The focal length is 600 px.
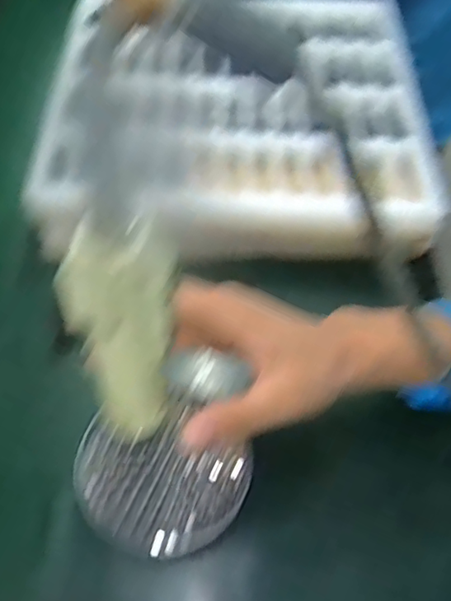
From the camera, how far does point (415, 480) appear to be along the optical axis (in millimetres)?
425

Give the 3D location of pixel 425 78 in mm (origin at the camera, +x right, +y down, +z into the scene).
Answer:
(352, -391, 1106)

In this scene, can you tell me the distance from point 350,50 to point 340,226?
0.711 feet

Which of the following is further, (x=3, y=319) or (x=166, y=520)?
(x=3, y=319)

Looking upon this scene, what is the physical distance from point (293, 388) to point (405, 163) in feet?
0.899

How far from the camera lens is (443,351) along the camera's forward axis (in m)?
0.395

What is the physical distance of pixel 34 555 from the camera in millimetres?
380

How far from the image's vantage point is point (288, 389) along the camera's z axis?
1.104 ft

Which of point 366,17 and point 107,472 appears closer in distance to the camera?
point 107,472

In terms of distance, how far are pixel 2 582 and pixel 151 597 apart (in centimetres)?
9.7

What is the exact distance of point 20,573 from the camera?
14.64 inches

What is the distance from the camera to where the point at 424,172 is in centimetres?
51.6

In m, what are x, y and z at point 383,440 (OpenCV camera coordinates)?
(0.115, 0.102, 0.439)

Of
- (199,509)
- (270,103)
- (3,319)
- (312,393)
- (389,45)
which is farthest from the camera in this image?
(389,45)

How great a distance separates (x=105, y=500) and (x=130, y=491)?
0.017 metres

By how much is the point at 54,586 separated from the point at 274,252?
323 millimetres

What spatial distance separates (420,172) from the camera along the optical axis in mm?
517

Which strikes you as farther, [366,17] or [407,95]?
[366,17]

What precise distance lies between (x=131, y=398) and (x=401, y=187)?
32.1 centimetres

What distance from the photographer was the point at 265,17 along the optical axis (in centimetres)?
64.2

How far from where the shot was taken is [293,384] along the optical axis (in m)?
0.339

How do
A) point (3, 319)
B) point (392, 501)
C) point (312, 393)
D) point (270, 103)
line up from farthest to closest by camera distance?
point (270, 103) → point (3, 319) → point (392, 501) → point (312, 393)

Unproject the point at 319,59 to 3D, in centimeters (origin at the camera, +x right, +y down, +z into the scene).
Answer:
(9.3, -24.0, 61.8)
